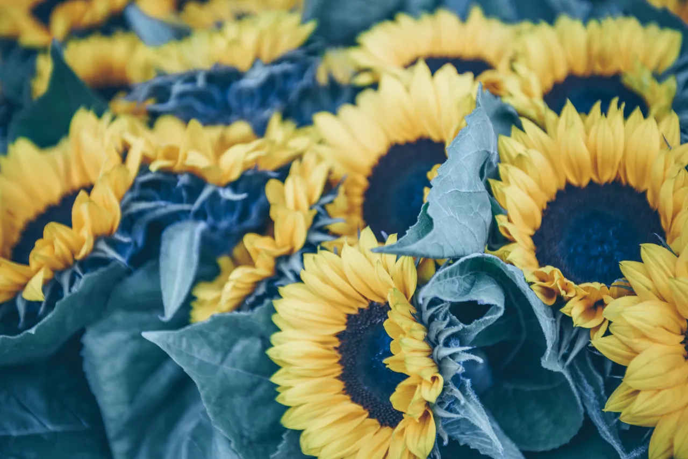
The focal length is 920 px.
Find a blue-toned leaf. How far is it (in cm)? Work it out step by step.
Location: (457, 194)
Edge pixels: (431, 257), (492, 98)
Apparent span = √((492 - 431)² + (257 - 98)²) = 170 px
Physical span ≈ 8.9 cm
Depth = focal length · physical span / apparent span = 920 · 8.9 / 170 = 48.2 cm
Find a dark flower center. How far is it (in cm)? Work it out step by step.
Location: (594, 231)
Edge pixels: (535, 250), (656, 212)
Apparent span = √((656 - 535)² + (250 - 212)²) = 127 px
Physical span ≈ 7.2 cm
Depth = focal length · physical span / apparent span = 920 · 7.2 / 127 = 52.2 cm
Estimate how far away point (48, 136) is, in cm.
64.6
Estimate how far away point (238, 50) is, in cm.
62.1
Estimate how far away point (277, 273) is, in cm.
56.7
